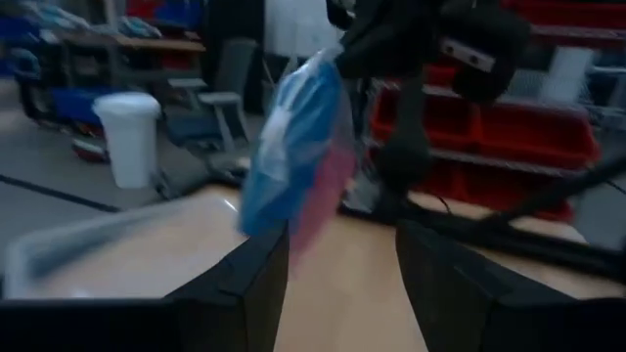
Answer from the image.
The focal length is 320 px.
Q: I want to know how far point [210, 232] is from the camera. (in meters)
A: about 0.497 meters
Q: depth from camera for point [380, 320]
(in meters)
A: about 0.364 meters
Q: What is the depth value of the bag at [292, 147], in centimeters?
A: about 18.7 centimeters
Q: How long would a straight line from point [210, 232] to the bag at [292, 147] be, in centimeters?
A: about 36.0 centimeters
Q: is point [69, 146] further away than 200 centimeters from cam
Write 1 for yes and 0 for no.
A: 1
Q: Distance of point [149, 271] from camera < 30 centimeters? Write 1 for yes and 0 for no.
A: 0
